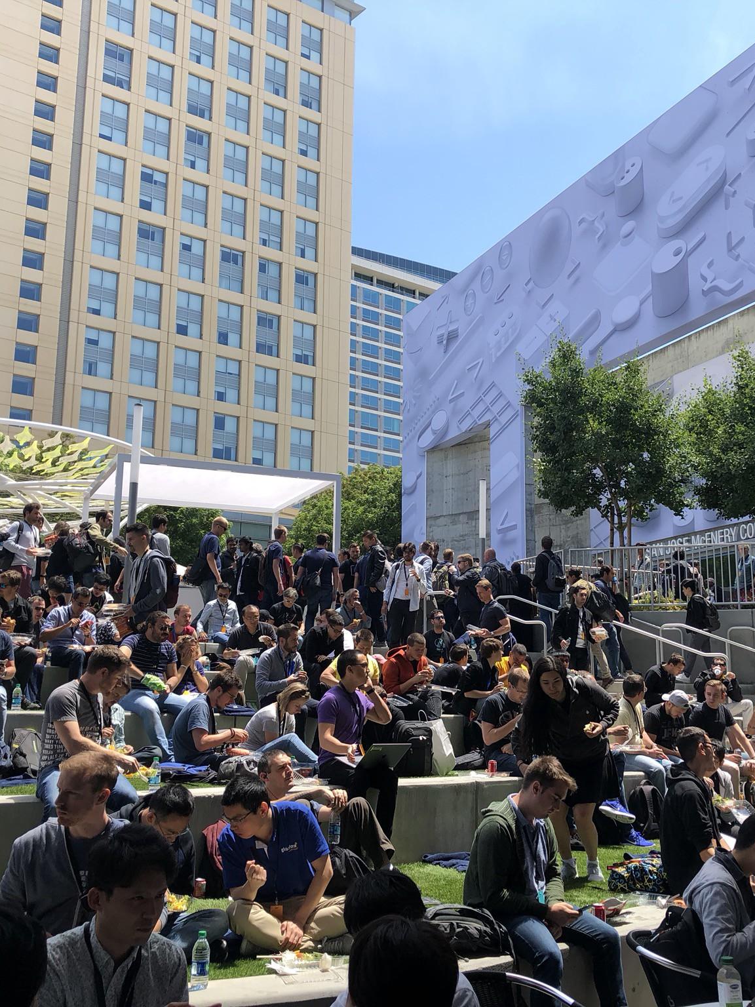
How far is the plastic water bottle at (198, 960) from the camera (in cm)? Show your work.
Edge pixels: (202, 929), (198, 991)
Real size ~ 28.9 cm
Apparent size = sqrt((202 - 198)**2 + (991 - 929)**2) = 62 px
Focal length ~ 950 px
Distance = focal length * real size / apparent size = 950 * 28.9 / 62 = 442.8 cm
